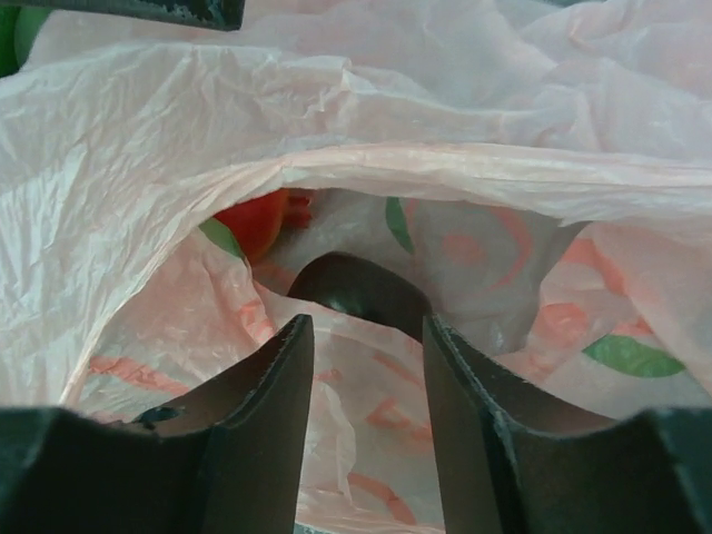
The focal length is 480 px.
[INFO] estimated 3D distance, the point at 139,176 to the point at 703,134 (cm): 17.4
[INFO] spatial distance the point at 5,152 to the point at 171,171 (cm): 4.2
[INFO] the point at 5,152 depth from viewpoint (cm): 12.9
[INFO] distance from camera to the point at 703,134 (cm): 15.1
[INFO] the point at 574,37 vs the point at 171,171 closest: point at 171,171
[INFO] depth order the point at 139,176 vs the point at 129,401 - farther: point at 129,401
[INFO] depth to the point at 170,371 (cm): 16.5
